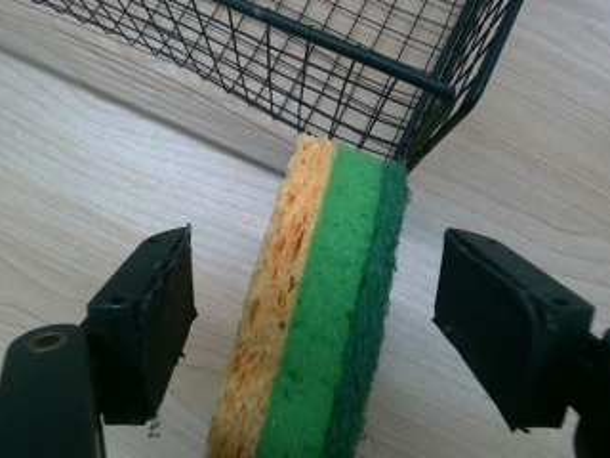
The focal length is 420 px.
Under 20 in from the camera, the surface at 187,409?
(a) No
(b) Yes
b
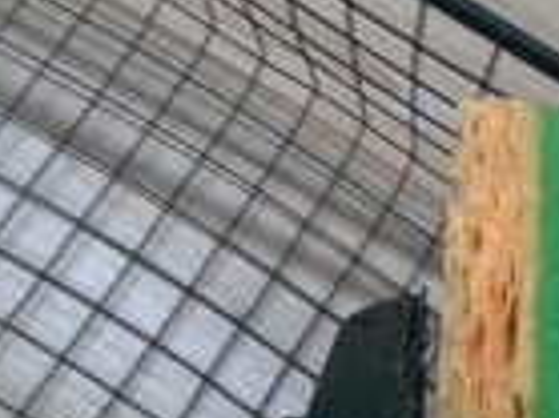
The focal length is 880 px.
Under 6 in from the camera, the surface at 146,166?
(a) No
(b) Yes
a
